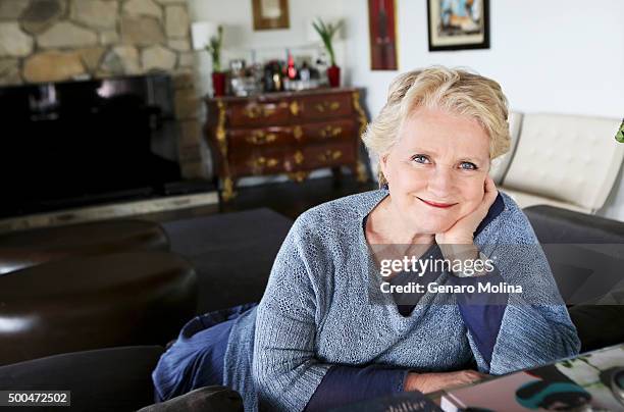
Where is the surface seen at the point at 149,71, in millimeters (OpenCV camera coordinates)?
(-1365, -1126, 5625)

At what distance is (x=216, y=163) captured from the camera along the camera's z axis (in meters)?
5.63

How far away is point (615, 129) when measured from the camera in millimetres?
3281

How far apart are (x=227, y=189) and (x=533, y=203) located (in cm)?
290

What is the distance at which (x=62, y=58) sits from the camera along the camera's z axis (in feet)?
17.5

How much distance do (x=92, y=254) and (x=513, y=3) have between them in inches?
115

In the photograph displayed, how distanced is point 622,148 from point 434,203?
238cm

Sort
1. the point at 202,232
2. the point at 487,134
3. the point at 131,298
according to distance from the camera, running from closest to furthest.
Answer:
the point at 487,134
the point at 131,298
the point at 202,232

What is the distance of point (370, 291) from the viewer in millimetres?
1264

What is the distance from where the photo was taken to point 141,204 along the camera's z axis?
541 cm

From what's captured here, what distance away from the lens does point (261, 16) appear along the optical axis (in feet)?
19.7

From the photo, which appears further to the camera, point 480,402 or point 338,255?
point 338,255

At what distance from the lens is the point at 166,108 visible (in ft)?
17.9

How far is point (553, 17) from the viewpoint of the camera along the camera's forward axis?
3.87 meters

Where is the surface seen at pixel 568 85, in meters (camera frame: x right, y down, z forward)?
(1.47, -0.69, 3.83)

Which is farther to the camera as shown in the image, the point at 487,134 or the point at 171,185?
the point at 171,185

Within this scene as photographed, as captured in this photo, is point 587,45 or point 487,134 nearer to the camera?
point 487,134

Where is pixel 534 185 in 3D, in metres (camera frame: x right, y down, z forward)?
(1.22, -0.11, 3.68)

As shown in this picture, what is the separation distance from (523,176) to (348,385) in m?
2.83

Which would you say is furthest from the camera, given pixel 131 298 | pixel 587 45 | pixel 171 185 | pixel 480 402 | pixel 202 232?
pixel 171 185

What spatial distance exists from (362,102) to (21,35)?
2873 millimetres

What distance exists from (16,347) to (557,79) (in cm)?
319

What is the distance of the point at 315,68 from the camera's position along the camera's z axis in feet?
19.7
